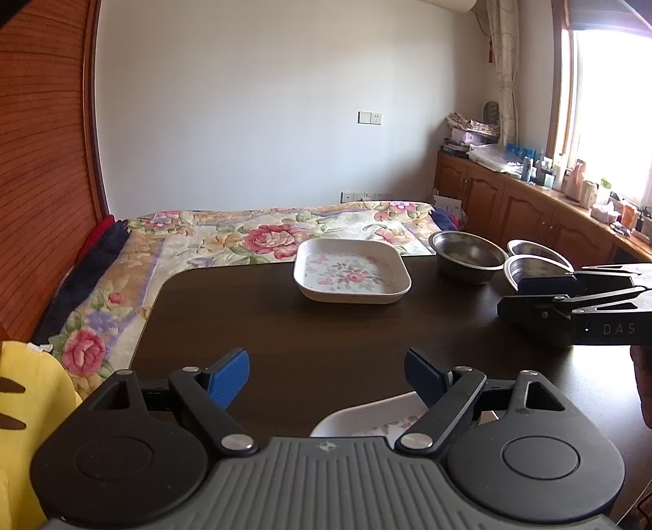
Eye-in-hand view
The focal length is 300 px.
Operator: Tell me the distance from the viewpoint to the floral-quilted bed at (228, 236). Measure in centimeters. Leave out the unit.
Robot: 110
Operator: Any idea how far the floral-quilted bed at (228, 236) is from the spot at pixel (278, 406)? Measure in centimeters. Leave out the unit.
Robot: 97
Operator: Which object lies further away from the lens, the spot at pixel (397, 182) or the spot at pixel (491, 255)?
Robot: spot at pixel (397, 182)
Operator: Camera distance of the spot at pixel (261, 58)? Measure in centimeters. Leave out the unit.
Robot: 150
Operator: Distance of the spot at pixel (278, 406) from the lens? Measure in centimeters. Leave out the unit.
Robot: 24
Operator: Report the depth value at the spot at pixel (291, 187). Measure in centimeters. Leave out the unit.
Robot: 204
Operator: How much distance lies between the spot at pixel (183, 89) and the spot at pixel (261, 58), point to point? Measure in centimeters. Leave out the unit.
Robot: 53
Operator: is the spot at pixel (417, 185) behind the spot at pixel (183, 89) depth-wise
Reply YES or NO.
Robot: YES.
